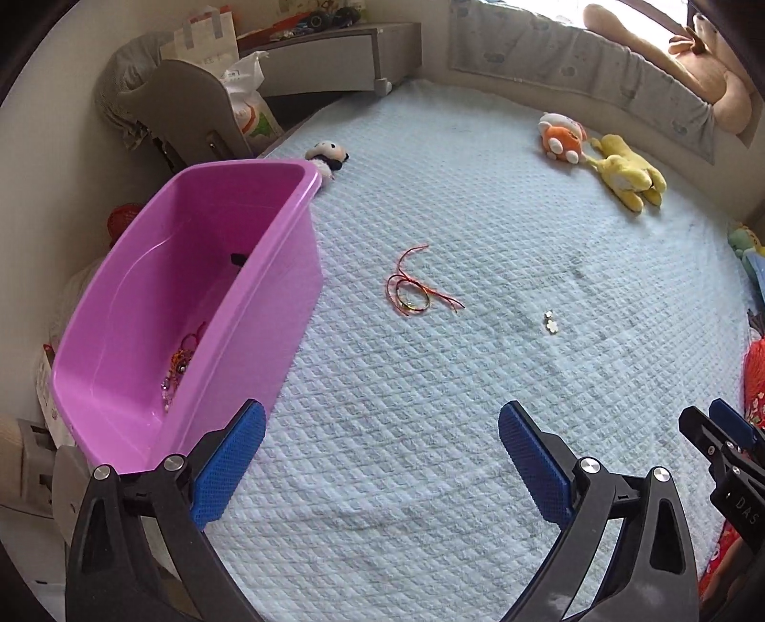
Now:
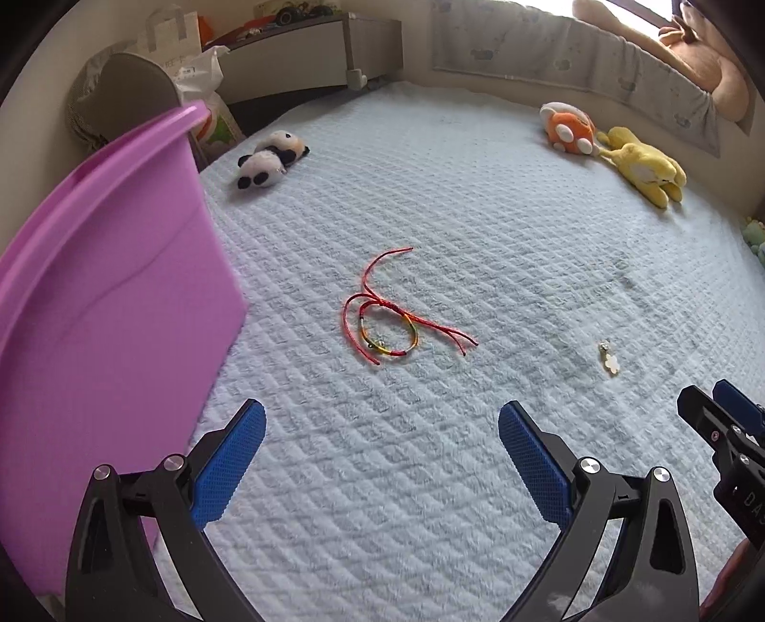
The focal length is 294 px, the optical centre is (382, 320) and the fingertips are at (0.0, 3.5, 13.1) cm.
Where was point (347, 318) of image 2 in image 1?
[389, 289]
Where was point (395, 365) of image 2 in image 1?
[417, 316]
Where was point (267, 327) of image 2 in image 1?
[338, 292]
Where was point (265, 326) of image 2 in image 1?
[337, 292]
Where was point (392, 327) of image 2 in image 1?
[415, 295]
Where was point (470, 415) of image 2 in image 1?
[458, 346]
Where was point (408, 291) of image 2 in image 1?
[425, 273]
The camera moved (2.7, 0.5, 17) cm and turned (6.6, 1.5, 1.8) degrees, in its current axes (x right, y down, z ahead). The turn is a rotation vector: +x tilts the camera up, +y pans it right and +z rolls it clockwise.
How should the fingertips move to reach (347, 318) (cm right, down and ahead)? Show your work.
Same point in image 1: (389, 289)
Lens distortion: small
Corrected for the turn = (389, 289) rotated by (-6.6, -1.5, -1.8) degrees = (381, 323)
Parallax in x = 381 - 347 = 34 px
Pixels from centre = 381 - 382 = -1 px
Depth = (focal length * move right - pixels from centre * move ahead) / parallax = (294 * 2.7 - (-1) * 17) / 34 = (793.8 - (-17)) / 34 = 810.8 / 34 = 23.8 cm
Right of the camera = (x - centre x) * depth / focal length = (347 - 382) * 23.8 / 294 = -2.8 cm
Down from the camera = (y - centre y) * depth / focal length = (318 - 320) * 23.8 / 294 = -0.2 cm
Offset = (right, down, depth) - fingertips = (-2.8, -0.2, 23.8) - (0.0, 3.5, 13.1) = (-2.8, -3.7, 10.7) cm
Between the fingers? no
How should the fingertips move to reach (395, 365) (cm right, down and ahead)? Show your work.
Same point in image 1: (417, 316)
Lens distortion: small
Corrected for the turn = (417, 316) rotated by (-6.6, -1.5, -1.8) degrees = (410, 349)
Parallax in y = 349 - 365 = -16 px
Pixels from centre = 349 - 320 = 29 px
Depth = (focal length * move down - pixels from centre * move ahead) / parallax = (294 * 0.5 - 29 * 17) / (-16) = (147 - 493) / (-16) = -346 / (-16) = 21.6 cm
Right of the camera = (x - centre x) * depth / focal length = (395 - 382) * 21.6 / 294 = 1.0 cm
Down from the camera = (y - centre y) * depth / focal length = (365 - 320) * 21.6 / 294 = 3.3 cm
Offset = (right, down, depth) - fingertips = (1.0, 3.3, 21.6) - (0.0, 3.5, 13.1) = (1.0, -0.2, 8.5) cm
Between the fingers? no
